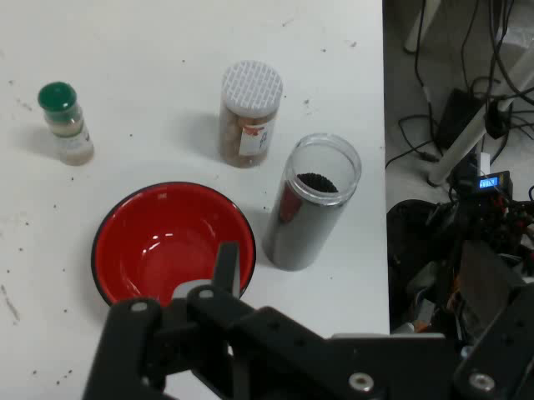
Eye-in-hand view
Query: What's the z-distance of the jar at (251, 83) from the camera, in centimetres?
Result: 52.9 centimetres
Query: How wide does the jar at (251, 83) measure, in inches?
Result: 2.3 inches
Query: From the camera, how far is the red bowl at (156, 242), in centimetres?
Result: 54.9 centimetres
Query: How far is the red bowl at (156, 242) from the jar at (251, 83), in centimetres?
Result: 19.9 centimetres
